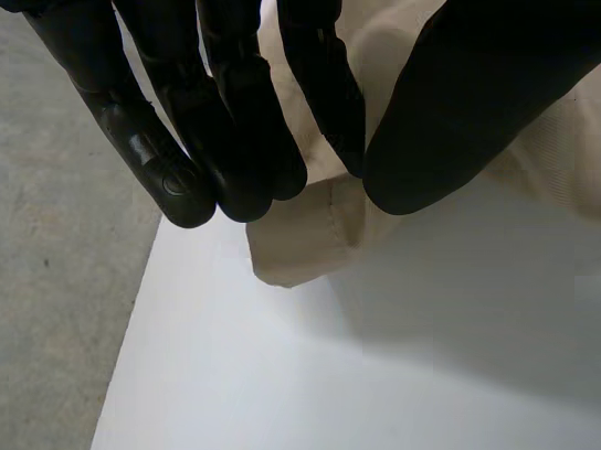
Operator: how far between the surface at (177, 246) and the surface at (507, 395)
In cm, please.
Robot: 35 centimeters
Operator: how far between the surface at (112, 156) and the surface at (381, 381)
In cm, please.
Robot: 41 centimeters
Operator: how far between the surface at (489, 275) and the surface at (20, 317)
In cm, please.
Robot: 44 centimeters
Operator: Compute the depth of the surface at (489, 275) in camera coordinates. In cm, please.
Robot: 18 centimeters
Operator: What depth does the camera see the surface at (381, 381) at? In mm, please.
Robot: 192 millimeters
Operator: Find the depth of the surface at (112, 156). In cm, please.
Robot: 49 centimeters
